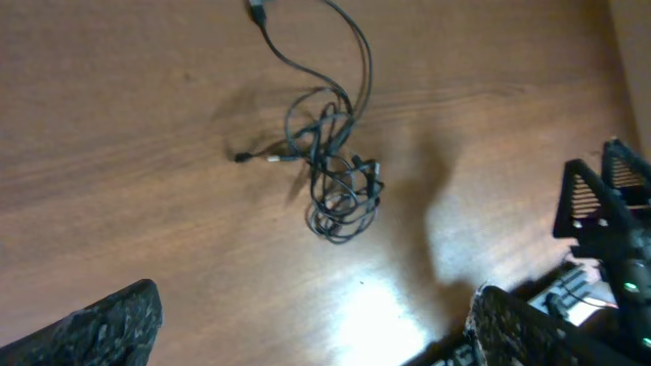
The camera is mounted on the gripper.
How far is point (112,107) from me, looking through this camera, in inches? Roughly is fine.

12 inches

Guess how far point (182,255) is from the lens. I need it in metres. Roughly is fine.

0.33 metres

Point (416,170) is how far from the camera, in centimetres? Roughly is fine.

46 centimetres

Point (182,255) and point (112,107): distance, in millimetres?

155 millimetres

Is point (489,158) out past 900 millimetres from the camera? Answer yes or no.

No

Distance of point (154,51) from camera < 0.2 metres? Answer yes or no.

No

